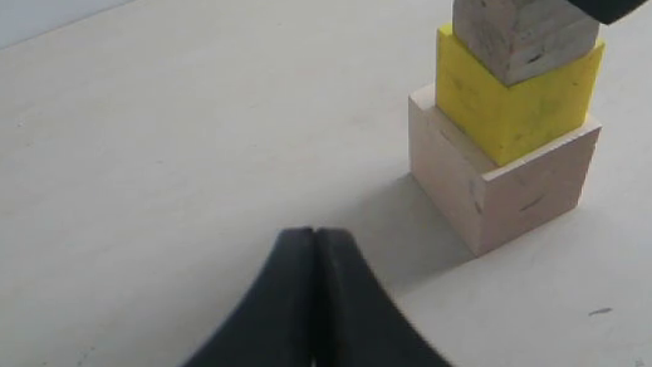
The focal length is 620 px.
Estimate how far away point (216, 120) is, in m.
0.502
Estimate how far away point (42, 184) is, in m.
0.477
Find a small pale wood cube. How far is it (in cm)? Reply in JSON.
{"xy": [490, 204], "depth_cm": 35.3}
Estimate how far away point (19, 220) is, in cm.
45.4
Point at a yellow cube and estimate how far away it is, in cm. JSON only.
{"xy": [510, 120], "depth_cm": 31.3}
